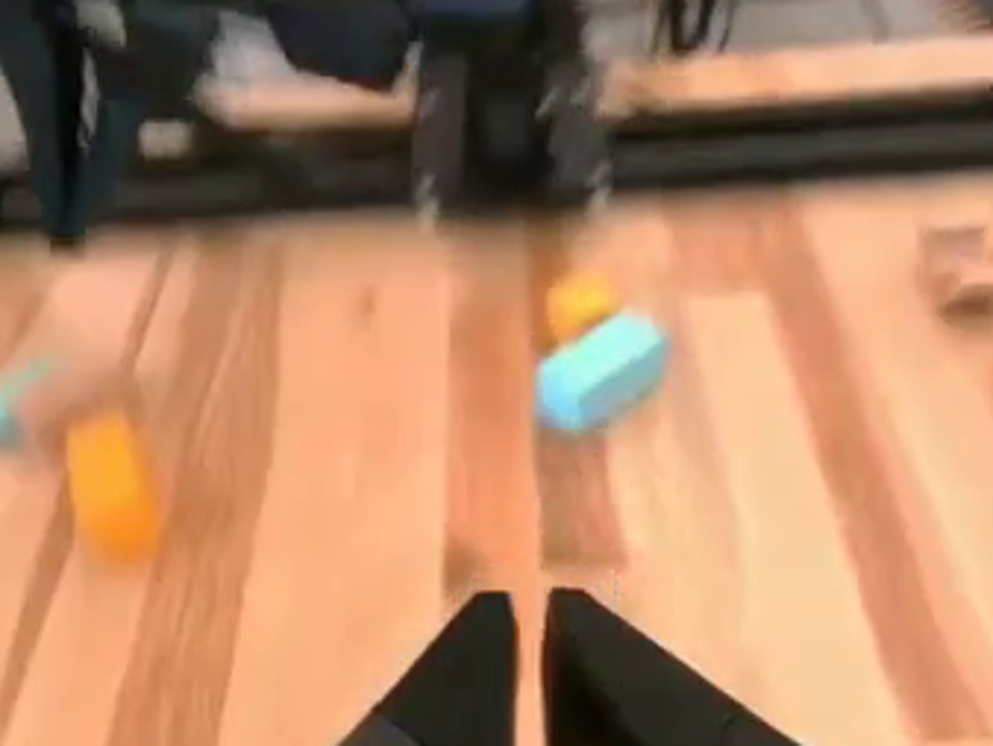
* **depth to the small orange block at x=110, y=483 (cm):** 43.9
* **width of the cyan block at x=597, y=374 (cm):** 4.2
* **the small orange block at x=110, y=483_width (cm):** 3.5
